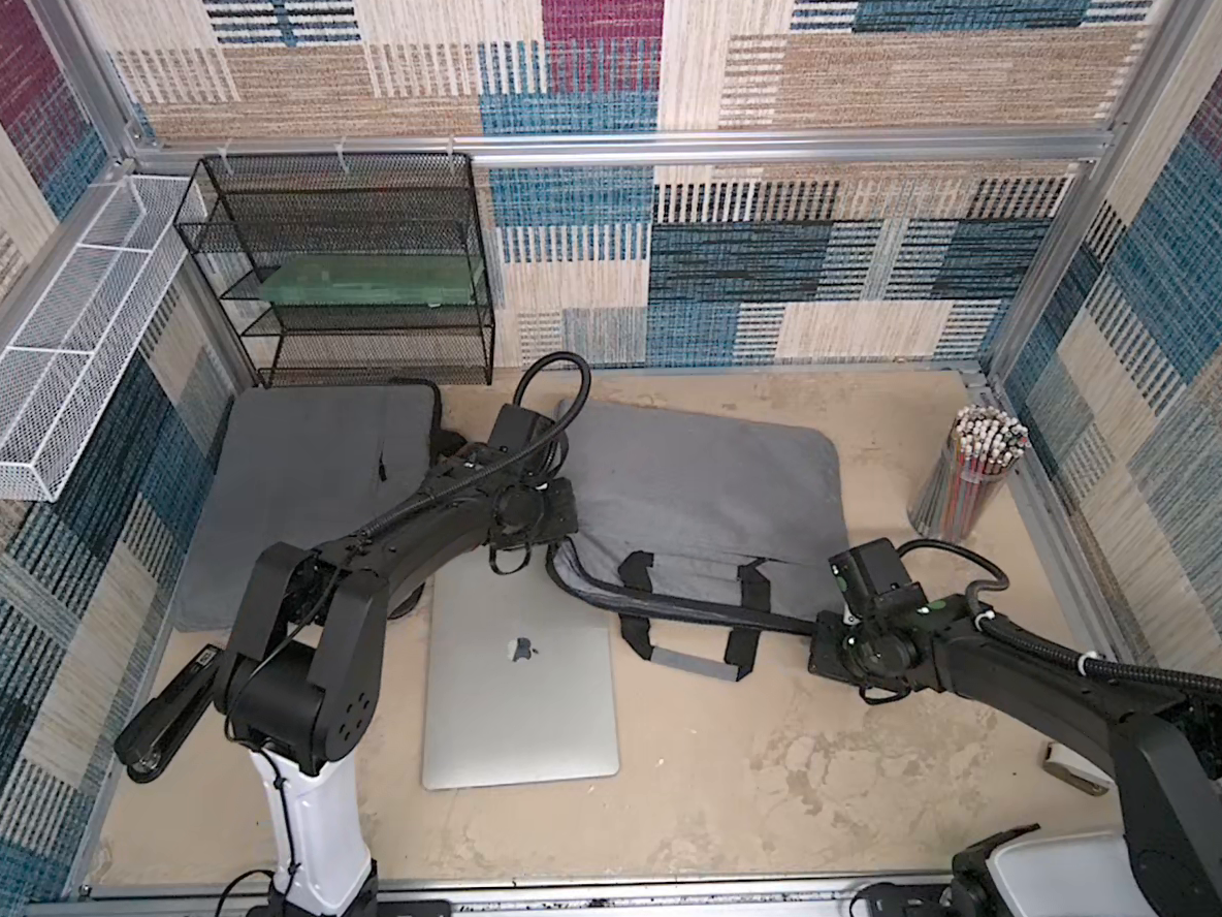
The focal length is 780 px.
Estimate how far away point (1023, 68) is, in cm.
90.9
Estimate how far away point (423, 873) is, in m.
0.80
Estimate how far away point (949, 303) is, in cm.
118.6
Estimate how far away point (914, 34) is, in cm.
87.3
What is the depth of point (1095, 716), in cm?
49.9
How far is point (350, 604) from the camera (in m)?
0.51
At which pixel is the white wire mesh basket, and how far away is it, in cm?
(17, 429), 71.9 cm
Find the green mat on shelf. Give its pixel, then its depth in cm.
(296, 278), 100.7 cm
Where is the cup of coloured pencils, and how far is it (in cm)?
(984, 446), 90.2 cm
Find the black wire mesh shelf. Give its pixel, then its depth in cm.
(331, 272), 99.7 cm
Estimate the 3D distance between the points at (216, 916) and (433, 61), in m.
0.91
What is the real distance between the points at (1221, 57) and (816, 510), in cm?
64.8
